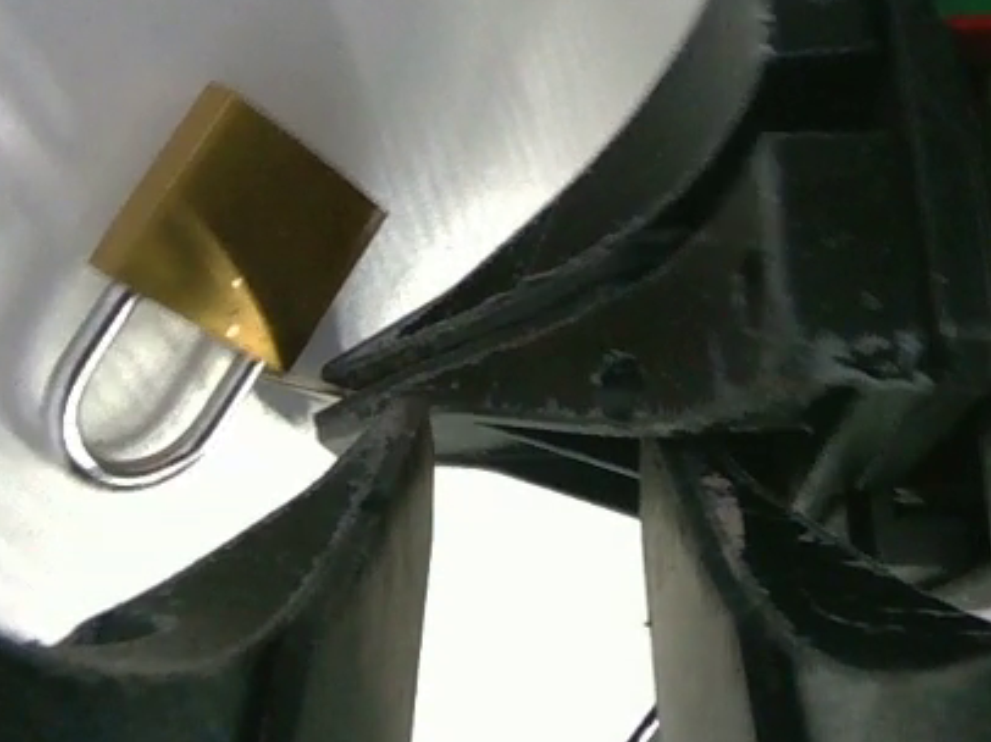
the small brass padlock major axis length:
5.9 centimetres
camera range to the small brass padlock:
15.4 centimetres
